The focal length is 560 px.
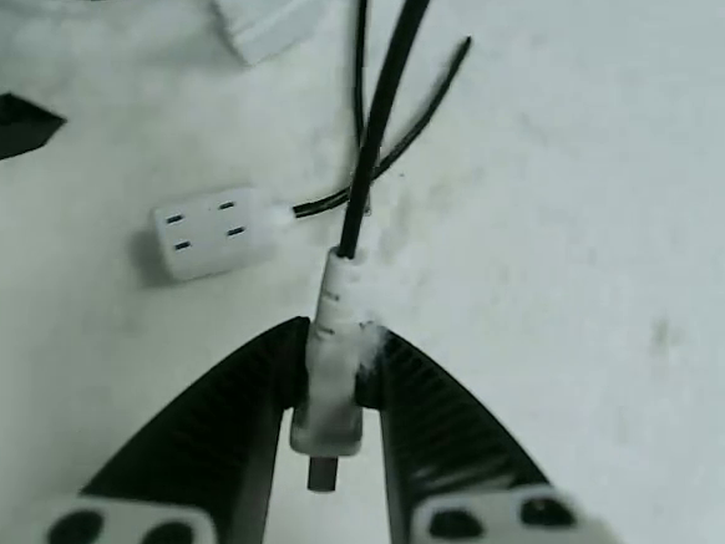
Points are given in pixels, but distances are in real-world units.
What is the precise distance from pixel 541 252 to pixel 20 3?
0.271 metres

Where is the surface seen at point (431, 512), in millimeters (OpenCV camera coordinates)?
(10, 34, 80)

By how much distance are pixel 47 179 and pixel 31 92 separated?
4.5 centimetres

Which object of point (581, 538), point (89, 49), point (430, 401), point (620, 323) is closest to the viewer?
point (581, 538)

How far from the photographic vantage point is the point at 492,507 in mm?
79

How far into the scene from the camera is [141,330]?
230mm

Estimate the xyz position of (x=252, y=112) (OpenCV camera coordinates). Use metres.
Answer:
(-0.050, -0.073, 0.256)

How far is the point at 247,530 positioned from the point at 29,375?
0.178m

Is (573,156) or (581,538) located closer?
(581,538)

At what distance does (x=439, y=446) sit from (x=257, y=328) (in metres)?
0.146

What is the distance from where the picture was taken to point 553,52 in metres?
0.266

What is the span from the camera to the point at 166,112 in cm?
25.5

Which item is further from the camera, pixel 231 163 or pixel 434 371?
pixel 231 163

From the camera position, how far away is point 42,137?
23.7 centimetres

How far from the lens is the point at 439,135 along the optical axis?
0.254m

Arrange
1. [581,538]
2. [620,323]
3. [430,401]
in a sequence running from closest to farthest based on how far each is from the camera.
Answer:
1. [581,538]
2. [430,401]
3. [620,323]

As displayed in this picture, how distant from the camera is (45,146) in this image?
0.818 ft

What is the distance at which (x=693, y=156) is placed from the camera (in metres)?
0.254

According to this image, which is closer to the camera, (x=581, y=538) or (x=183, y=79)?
(x=581, y=538)

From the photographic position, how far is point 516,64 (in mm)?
265

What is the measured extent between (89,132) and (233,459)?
21.2cm

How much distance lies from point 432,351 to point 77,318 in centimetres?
14.6

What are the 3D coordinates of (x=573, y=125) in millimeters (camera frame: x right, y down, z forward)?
(96, -67, 257)
